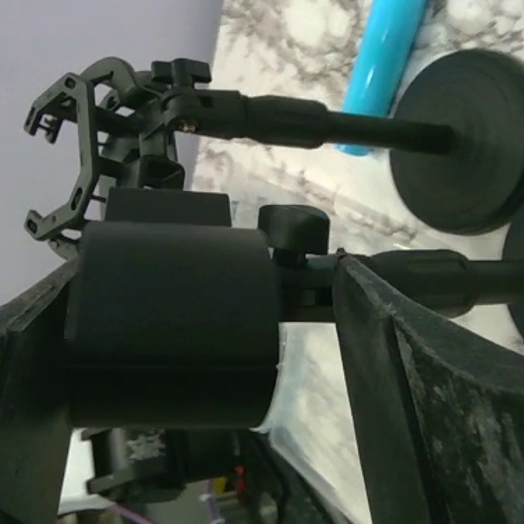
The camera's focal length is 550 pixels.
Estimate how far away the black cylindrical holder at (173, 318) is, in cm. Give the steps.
Physical size ≈ 3.8 cm
Opposite edges: (67, 323), (278, 326)
Apparent size = √((278 − 67)² + (326 − 323)²) = 211 px
Distance = focal length × physical size ÷ apparent size = 550 × 3.8 ÷ 211 = 9.9 cm
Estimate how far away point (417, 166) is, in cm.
34.3
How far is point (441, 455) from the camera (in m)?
0.071
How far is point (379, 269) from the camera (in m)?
0.179
